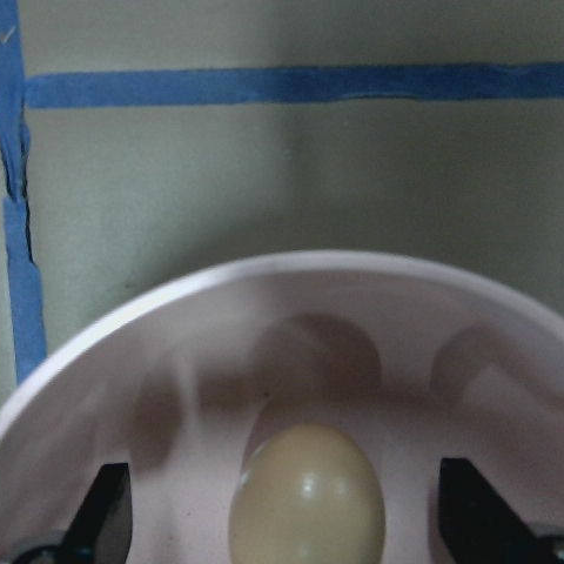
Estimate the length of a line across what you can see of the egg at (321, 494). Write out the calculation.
Actual size ≈ 3.9 cm
Edges: (235, 494), (381, 494)
Size in pixels = 381 − 235 = 146 px
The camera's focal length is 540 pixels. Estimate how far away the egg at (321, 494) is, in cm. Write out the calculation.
Depth = focal length × actual size / size in pixels = 540 × 3.9 / 146 = 14.4 cm
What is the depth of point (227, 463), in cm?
16.8
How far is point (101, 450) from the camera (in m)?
0.150
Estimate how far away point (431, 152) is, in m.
0.160
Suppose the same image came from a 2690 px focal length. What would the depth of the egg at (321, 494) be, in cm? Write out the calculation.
Depth = focal length × actual size / size in pixels = 2690 × 3.9 / 146 = 71.9 cm
